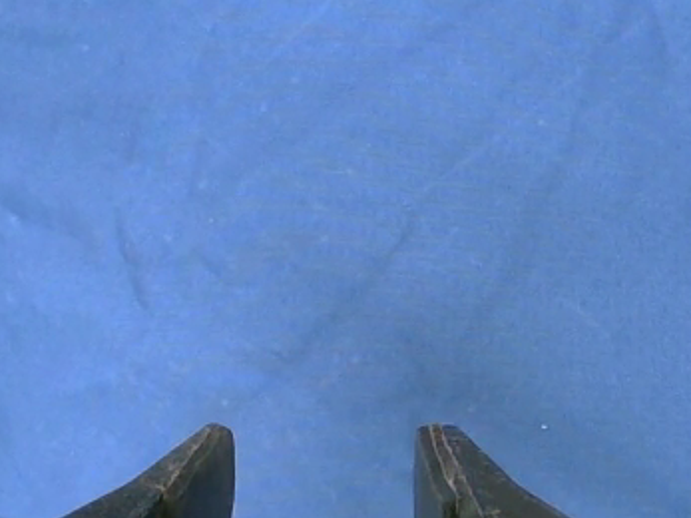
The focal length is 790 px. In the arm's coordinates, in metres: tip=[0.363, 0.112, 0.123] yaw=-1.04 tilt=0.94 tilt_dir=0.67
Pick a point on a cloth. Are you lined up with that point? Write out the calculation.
Cloth: at (590, 164)
Where the gripper would land if lowered straight down: (387, 418)
Error right in the image ≈ 0.063 m
Error up in the image ≈ 0.077 m
Image right, in the arm's axes = (cos(yaw), sin(yaw)) = (cos(-1.04), sin(-1.04)) = (0.506, -0.862)
Image up, in the arm's axes = (-sin(yaw), cos(yaw)) = (0.862, 0.506)
Move = error right × image right + error up × image up = 0.063 × (0.506, -0.862) + 0.077 × (0.862, 0.506) = (0.098, -0.015) m
Goal = tip + move = (0.363, 0.112) + (0.098, -0.015) = (0.461, 0.097) m
Distance to move = √(0.098² + (-0.015)²) = 0.099 m
Lined up (within 0.02 m)? 0.099 ≥ 0.02, so no
